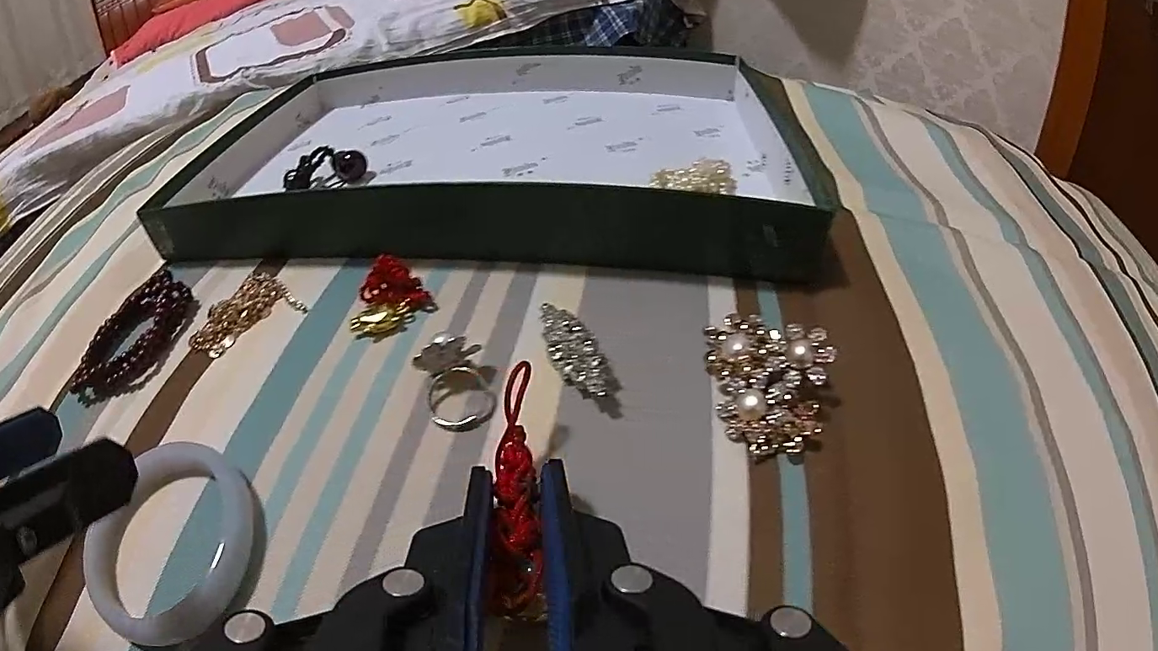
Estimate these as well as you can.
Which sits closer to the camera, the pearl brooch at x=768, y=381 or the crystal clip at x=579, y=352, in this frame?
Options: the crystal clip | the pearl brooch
the pearl brooch
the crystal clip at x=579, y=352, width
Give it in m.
0.016 m
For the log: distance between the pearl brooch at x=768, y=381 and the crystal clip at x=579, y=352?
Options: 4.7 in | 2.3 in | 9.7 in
2.3 in
